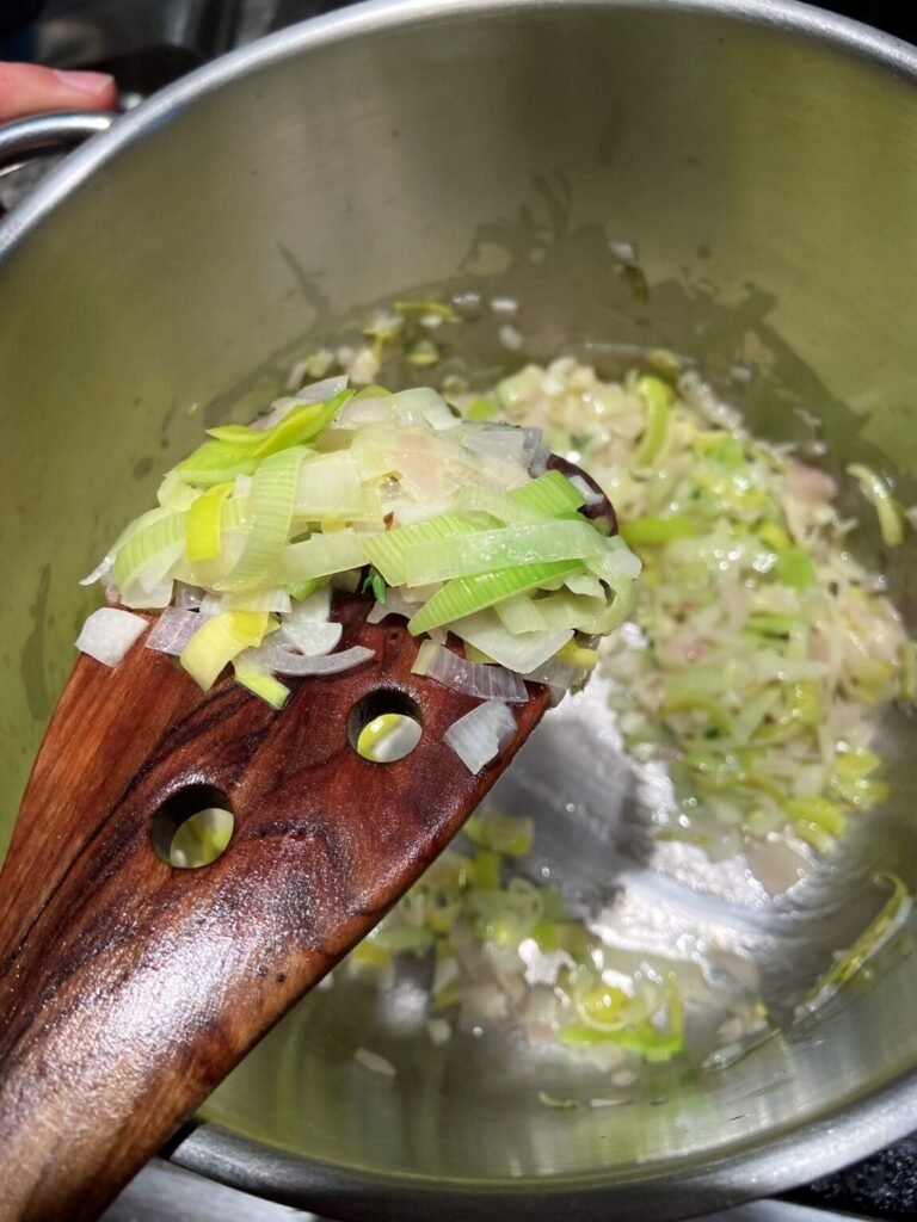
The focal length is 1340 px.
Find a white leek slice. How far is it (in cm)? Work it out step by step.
Position in the image: (500, 551)
Opposite edges: (405, 563), (634, 556)
Size in the image = √((634 − 405)² + (563 − 556)²) = 229 px
Real size ≈ 2.7 cm
Depth = focal length × real size / size in the image = 1340 × 2.7 / 229 = 15.8 cm
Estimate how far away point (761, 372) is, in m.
0.241
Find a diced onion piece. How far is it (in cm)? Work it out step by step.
Position in the image: (307, 664)
Opposite edges: (245, 660), (369, 660)
Size in the image = 369 − 245 = 124 px
Real size ≈ 1.5 cm
Depth = focal length × real size / size in the image = 1340 × 1.5 / 124 = 16.2 cm
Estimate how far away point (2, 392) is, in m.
0.188
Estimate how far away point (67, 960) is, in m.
0.150
